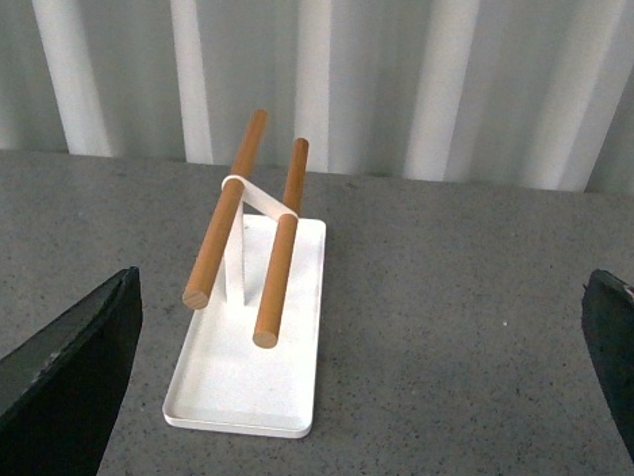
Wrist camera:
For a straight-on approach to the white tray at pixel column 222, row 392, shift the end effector three inches left and eleven inches down.
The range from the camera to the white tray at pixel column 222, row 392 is sixteen inches.
